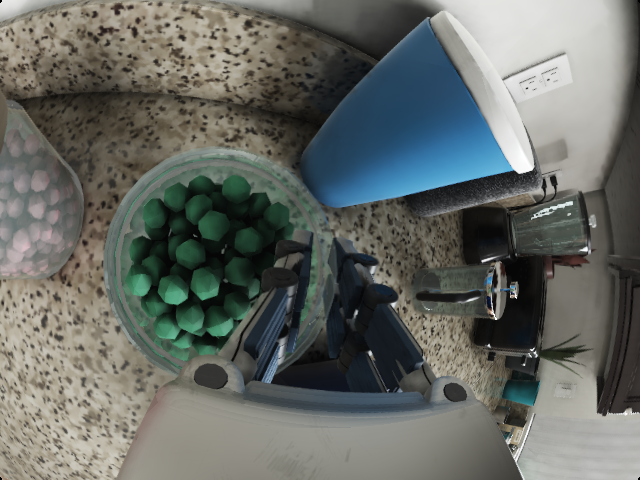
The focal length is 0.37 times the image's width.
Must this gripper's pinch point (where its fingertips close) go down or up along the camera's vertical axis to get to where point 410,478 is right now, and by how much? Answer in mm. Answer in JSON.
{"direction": "down", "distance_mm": 18}

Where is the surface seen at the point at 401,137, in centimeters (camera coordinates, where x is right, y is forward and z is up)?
(6.4, 16.8, 8.0)

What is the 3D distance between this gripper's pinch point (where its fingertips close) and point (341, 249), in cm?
2.5

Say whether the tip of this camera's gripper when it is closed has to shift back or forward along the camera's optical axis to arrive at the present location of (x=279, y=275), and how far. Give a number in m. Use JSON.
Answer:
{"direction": "back", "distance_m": 0.055}

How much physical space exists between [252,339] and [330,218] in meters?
0.291

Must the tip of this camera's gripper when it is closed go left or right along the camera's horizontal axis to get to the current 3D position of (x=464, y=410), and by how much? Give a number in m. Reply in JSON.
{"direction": "right", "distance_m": 0.036}

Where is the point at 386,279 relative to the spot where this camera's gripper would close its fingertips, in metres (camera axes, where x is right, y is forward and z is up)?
(0.111, 0.238, -0.041)

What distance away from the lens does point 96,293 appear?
17.5cm

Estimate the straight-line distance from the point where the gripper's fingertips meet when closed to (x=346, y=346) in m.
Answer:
0.050

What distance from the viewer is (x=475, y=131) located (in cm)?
12.4

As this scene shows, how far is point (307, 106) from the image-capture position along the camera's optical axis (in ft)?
1.007

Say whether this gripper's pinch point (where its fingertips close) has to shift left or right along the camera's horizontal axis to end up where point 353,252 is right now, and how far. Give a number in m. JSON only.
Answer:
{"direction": "right", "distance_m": 0.020}

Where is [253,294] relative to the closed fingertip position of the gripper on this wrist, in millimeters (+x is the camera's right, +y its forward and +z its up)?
(-44, 8, -12)

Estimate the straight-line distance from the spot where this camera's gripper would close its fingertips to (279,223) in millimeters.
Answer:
46

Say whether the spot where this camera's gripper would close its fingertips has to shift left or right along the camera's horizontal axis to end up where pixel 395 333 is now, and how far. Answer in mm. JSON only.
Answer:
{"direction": "right", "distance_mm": 26}

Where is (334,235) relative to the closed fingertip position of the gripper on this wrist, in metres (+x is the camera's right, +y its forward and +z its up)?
(0.021, 0.195, 0.031)

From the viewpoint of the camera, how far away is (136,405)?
172mm

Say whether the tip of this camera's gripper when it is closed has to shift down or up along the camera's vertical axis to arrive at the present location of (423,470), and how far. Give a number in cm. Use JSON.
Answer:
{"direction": "down", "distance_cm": 1.9}

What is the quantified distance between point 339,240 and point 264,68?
0.750 feet

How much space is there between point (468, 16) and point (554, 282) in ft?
3.847
